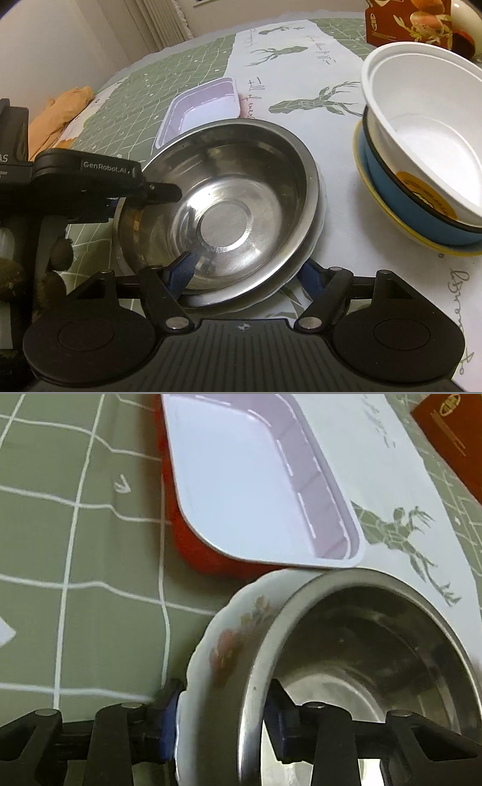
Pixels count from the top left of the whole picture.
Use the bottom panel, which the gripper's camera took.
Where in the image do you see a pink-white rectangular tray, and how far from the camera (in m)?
(246, 468), 0.256 m

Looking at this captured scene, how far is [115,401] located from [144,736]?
0.689ft

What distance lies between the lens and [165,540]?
0.645 feet

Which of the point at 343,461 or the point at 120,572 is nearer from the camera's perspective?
the point at 120,572

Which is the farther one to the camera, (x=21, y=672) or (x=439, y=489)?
(x=439, y=489)

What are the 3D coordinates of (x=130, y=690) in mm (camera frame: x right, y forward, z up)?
(-45, 152, -41)

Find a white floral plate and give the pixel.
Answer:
[220,656]

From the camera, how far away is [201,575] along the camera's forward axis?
0.199 meters

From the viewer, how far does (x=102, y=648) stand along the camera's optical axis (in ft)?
0.504

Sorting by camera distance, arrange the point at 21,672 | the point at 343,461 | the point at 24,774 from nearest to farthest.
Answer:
the point at 24,774 → the point at 21,672 → the point at 343,461

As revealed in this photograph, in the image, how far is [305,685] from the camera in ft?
0.577

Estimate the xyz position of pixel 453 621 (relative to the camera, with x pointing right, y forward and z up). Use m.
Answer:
(0.195, 0.318, -0.028)

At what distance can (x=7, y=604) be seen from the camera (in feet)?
0.454

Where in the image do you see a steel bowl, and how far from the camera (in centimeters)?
(366, 666), 18.8 centimeters

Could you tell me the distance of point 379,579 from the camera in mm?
164

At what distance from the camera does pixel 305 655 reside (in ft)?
0.567

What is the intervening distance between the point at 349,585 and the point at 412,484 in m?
0.314

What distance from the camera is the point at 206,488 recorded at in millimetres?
227

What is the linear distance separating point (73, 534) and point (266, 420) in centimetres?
19.4

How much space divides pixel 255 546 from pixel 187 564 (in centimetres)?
4.8
